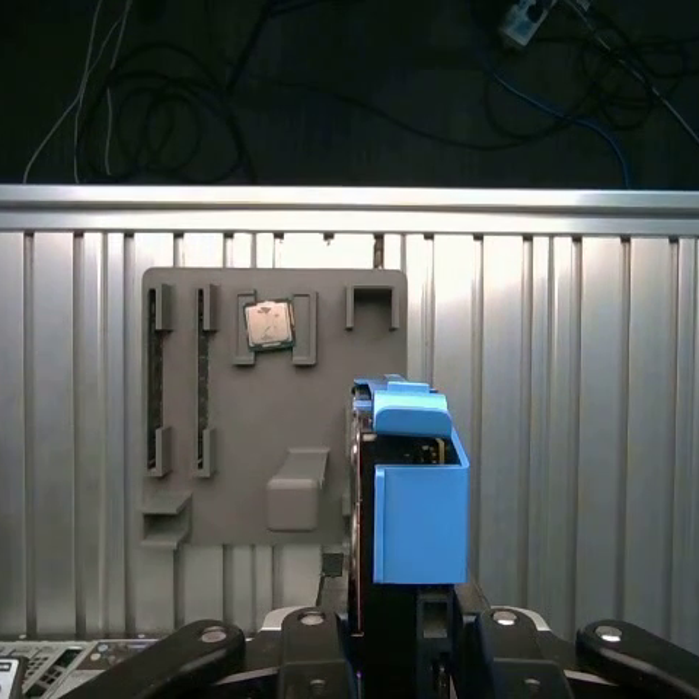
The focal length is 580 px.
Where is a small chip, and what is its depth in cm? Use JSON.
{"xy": [270, 319], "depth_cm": 44.0}
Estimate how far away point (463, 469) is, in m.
0.116
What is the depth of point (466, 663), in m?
0.114
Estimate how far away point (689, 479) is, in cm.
46.8
